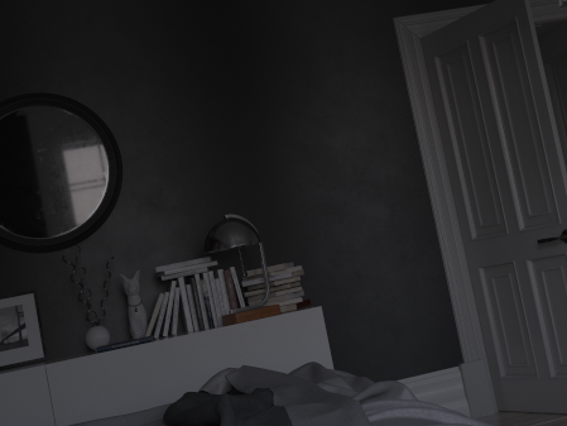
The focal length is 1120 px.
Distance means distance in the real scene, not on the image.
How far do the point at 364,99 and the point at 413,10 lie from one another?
669 millimetres

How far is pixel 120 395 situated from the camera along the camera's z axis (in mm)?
5891

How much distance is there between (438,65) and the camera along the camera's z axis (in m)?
6.90

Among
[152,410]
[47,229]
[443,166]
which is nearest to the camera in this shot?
[152,410]

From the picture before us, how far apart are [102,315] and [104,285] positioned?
171mm

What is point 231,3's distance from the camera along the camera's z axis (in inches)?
269

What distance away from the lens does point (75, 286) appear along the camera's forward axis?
6543 millimetres

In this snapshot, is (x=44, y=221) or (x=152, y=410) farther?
(x=44, y=221)

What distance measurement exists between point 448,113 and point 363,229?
2.95ft

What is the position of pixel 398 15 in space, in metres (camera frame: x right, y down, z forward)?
(0.73, -1.25, 7.01)

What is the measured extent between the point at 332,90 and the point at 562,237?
174 cm

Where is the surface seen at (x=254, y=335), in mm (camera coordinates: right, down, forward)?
(-152, 652, 6033)

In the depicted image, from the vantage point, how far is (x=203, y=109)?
6752mm

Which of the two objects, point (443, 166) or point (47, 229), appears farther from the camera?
point (443, 166)

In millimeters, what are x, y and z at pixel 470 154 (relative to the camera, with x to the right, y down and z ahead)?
(1141, -354, 6770)

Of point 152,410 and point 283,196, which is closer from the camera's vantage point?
point 152,410

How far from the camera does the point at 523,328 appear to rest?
259 inches

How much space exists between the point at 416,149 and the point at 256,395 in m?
3.71

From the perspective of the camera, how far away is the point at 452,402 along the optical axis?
6831mm

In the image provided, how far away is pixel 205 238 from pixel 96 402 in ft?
4.15

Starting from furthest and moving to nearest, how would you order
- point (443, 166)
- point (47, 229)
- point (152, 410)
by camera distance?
1. point (443, 166)
2. point (47, 229)
3. point (152, 410)

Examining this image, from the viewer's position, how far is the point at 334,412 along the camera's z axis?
310 centimetres

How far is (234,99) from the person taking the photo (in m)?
6.79
